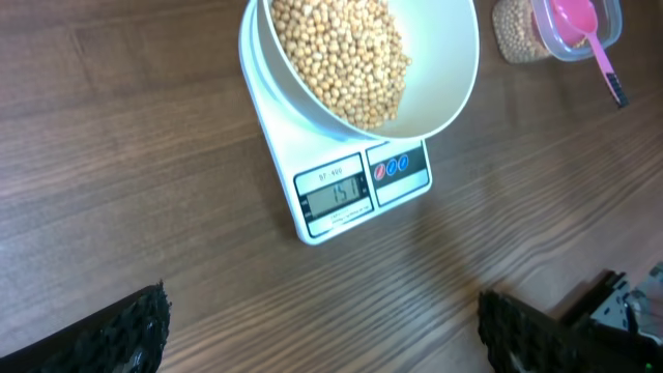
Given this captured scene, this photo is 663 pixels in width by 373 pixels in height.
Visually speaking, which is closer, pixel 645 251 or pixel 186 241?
pixel 186 241

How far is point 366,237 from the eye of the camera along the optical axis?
1.045ft

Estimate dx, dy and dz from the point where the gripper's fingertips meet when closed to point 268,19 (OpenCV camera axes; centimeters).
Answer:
(-3.2, -12.2, 8.0)

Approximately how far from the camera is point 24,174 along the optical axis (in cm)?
20.7

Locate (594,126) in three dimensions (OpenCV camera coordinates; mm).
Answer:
(408, -95, 518)

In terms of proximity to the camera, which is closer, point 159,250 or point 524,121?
point 159,250

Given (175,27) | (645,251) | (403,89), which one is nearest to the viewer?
(175,27)

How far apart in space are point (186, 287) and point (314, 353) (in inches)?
4.86

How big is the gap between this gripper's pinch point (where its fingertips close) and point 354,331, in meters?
0.237

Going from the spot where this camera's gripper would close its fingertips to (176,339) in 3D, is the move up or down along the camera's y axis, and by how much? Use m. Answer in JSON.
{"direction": "down", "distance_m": 0.076}

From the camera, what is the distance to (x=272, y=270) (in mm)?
276

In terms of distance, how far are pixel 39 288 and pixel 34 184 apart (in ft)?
0.213

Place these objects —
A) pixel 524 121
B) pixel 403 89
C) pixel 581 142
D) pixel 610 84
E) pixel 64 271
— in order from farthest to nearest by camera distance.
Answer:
pixel 581 142, pixel 524 121, pixel 610 84, pixel 403 89, pixel 64 271

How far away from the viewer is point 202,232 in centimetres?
25.3

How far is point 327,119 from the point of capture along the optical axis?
20.2 centimetres

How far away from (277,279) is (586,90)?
545 millimetres

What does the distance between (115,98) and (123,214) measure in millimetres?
81

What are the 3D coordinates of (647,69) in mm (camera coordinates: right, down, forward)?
(578, -215, 609)

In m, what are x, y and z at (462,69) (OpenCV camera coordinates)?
(0.100, -0.090, 0.255)

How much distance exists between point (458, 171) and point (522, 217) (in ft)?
0.412

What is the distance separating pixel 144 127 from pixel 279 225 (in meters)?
0.124

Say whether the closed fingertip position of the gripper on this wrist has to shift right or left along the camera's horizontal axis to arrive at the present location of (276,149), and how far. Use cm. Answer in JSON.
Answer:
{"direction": "left", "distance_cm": 4.2}

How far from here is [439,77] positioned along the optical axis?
0.884 ft

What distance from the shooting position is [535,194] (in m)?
0.441

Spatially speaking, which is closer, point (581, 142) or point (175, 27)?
point (175, 27)

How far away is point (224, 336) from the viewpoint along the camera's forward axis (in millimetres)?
257

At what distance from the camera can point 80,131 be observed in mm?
221
